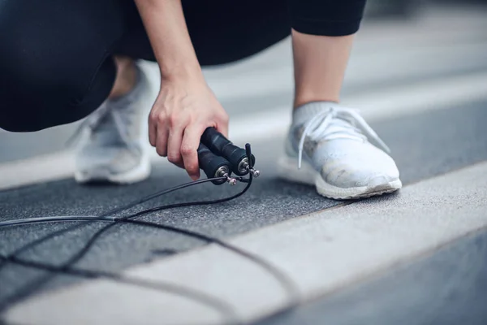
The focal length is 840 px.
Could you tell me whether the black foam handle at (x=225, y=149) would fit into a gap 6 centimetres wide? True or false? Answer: True
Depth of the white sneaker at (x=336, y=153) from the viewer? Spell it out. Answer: One hundred twenty-seven centimetres
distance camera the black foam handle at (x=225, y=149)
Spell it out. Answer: One hundred nineteen centimetres
